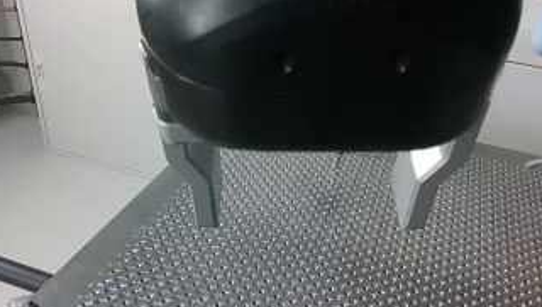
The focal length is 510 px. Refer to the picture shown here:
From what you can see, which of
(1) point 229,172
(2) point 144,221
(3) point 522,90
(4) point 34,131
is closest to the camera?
(2) point 144,221

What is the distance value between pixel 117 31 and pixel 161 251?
1242 millimetres

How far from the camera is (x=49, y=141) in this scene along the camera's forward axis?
2.096 m

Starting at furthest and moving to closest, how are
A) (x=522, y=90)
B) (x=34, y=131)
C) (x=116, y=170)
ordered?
(x=34, y=131) > (x=116, y=170) > (x=522, y=90)

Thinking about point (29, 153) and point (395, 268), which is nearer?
point (395, 268)

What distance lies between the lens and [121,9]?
1.689 metres

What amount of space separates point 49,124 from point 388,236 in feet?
5.552

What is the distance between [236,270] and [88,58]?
140.4 centimetres

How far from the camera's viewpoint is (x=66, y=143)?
6.786 ft

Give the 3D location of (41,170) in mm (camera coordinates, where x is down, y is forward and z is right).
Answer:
(67, 2013, -892)

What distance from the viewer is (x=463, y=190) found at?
0.859m

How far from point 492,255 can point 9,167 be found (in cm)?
186.1

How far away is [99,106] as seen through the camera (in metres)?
1.915

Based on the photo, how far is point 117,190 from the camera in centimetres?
194.4

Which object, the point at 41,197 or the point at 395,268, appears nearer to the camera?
the point at 395,268

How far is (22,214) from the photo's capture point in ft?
5.854

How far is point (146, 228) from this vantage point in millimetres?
709

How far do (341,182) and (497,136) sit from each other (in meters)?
0.773

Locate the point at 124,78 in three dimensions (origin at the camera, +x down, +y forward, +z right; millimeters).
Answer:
(-258, 1815, -509)

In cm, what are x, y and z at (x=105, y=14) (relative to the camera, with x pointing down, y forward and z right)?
(-45.1, 172.0, -53.8)

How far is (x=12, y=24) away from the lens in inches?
81.58

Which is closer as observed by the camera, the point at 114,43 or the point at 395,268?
the point at 395,268

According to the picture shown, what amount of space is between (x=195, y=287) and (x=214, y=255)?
0.206 feet
